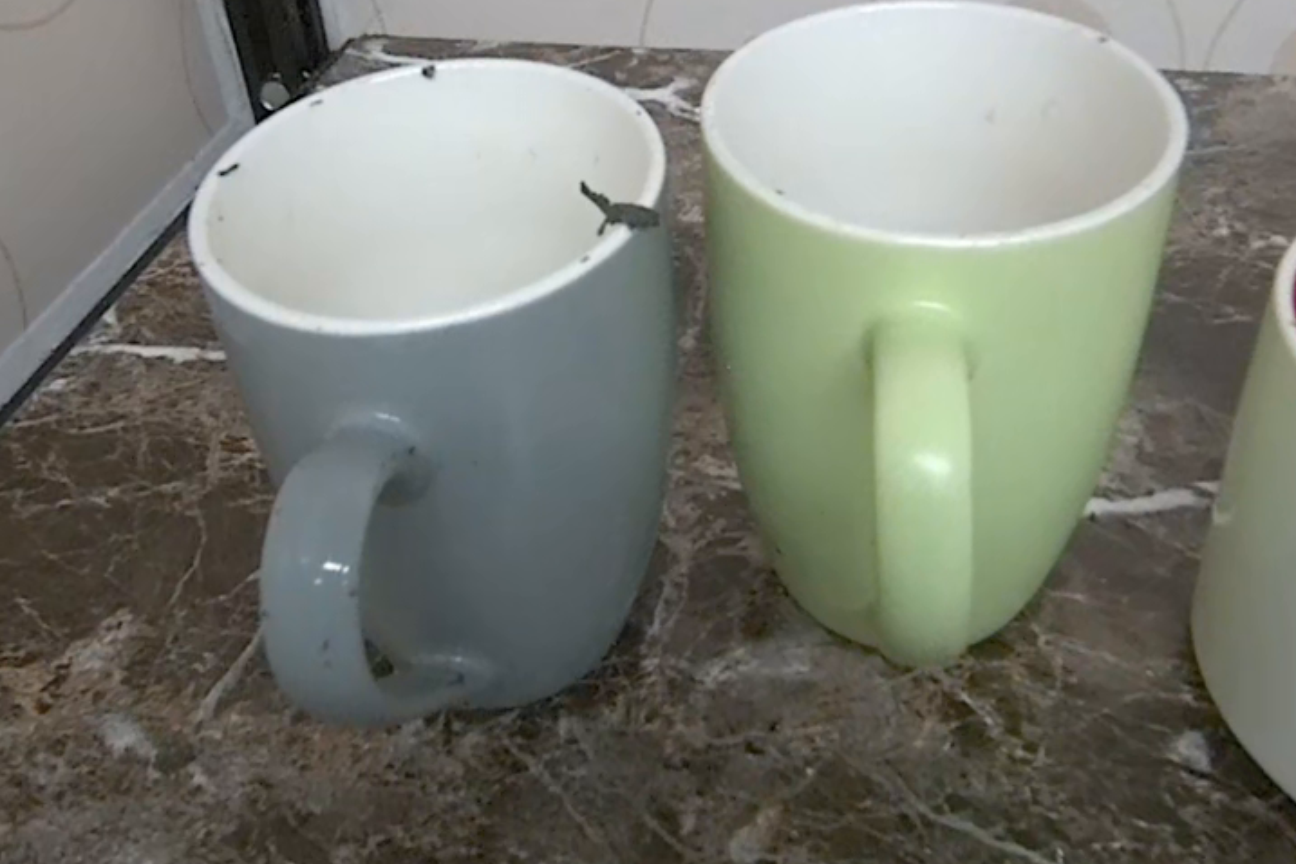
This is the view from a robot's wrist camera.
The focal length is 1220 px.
Operator: How far away does the grey ceramic mug @ (443, 389) sit from the point where this was shot in centimetres? Write numbers in words.
Robot: eighteen centimetres
Operator: need width of the pale green ceramic mug @ (940, 329)
[centimetres] Write numbers in words.
Robot: seven centimetres
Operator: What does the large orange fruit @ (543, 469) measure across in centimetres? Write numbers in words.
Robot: no large orange fruit in view
